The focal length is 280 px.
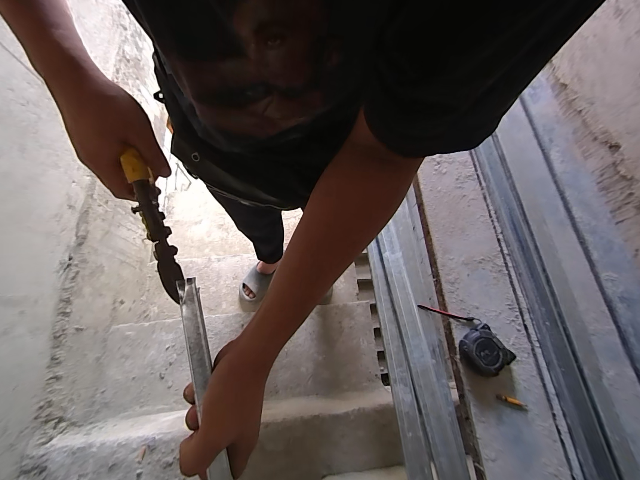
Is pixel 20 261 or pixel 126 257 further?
pixel 126 257

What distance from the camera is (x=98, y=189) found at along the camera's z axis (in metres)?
1.004

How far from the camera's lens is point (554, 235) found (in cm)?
68.1

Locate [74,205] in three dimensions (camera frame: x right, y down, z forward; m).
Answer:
(-0.780, -0.110, 0.882)

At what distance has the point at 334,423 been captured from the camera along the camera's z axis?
760mm

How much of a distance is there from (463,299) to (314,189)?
1.562 ft

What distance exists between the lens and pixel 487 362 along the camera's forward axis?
0.535 m

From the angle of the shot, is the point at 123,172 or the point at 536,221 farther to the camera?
the point at 536,221

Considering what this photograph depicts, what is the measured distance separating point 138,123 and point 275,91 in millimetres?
154

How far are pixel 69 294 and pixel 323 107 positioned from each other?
97.1 centimetres

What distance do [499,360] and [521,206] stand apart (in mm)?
386

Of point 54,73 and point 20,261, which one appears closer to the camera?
point 54,73

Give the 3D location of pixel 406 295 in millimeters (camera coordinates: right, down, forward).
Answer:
(198, 127, 636)

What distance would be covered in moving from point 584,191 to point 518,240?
285mm

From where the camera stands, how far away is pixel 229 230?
150.8cm

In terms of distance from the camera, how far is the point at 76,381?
2.683 feet

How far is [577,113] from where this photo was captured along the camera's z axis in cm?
129.0

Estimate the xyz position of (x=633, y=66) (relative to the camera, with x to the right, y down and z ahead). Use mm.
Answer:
(1126, -623, 998)

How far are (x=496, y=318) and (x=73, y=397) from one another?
114.8cm

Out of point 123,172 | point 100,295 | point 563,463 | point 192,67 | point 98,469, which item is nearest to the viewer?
point 192,67

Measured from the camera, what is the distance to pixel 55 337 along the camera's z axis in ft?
2.539

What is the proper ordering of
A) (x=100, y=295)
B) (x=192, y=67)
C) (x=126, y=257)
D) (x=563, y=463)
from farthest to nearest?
(x=126, y=257) > (x=100, y=295) > (x=563, y=463) > (x=192, y=67)

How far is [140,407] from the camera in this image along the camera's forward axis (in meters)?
0.888
